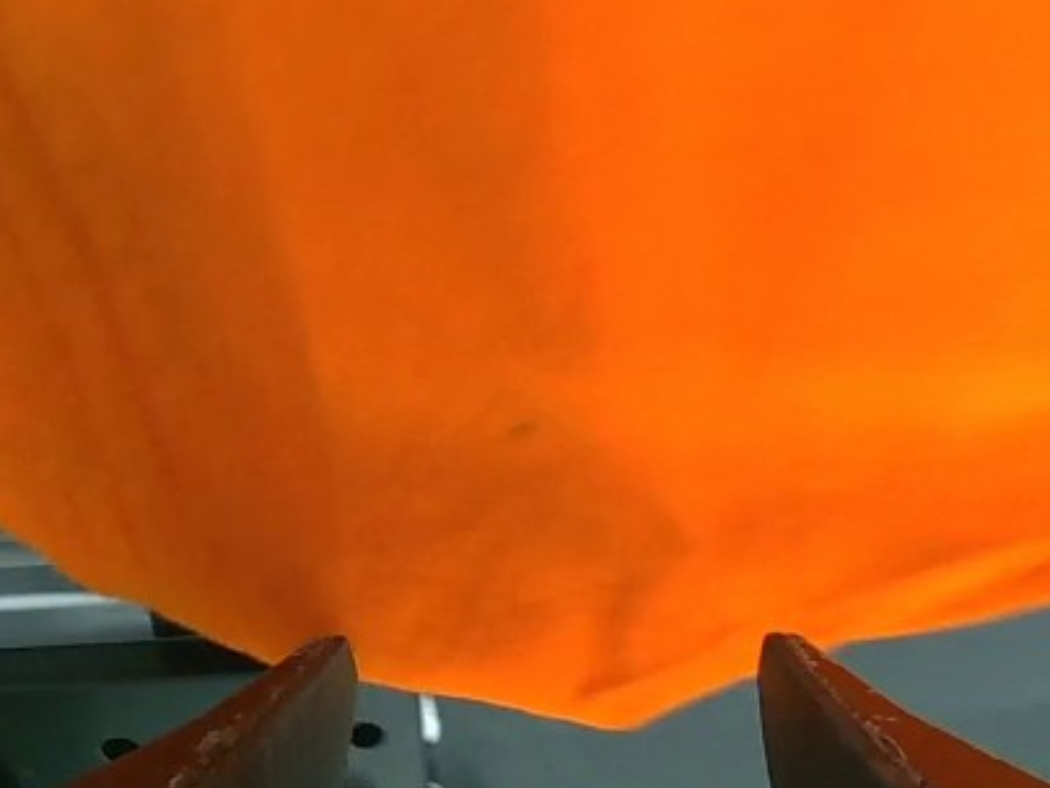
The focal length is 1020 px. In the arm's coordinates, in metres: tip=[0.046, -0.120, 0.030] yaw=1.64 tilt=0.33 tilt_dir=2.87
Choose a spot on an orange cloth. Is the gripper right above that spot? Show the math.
Orange cloth: pixel (550, 304)
Where the gripper would land: (536, 574)
Error right in the picture ≈ 0.003 m
Error up in the picture ≈ 0.046 m
Picture right, in the arm's axes = (cos(yaw), sin(yaw)) = (cos(1.64), sin(1.64)) = (-0.069, 0.998)
Picture up, in the arm's axes = (-sin(yaw), cos(yaw)) = (-0.998, -0.069)
Move = error right × picture right + error up × picture up = 0.003 × (-0.069, 0.998) + 0.046 × (-0.998, -0.069) = (-0.046, 0.000) m
New position = tip + move = (0.046, -0.120) + (-0.046, 0.000) = (0.000, -0.120) m
Length of the move = √((-0.046)² + 0.000²) = 0.046 m
Lined up (within 0.02 m)? 0.046 ≥ 0.02, so no
